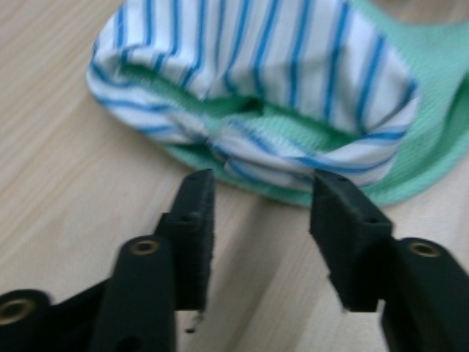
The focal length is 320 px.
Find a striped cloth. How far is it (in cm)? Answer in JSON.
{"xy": [296, 55], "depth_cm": 11.3}
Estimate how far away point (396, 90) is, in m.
0.11
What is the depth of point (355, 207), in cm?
7.6
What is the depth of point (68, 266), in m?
0.13
